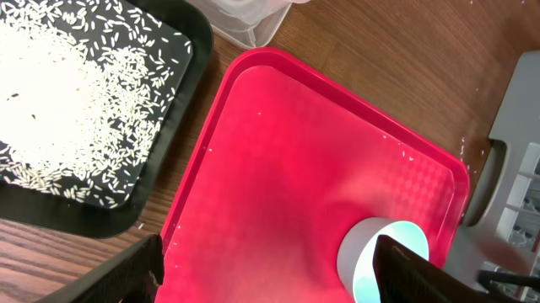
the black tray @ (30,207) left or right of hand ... left
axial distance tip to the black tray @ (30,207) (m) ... 0.085
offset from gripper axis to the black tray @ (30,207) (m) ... left by 0.171, down by 0.049
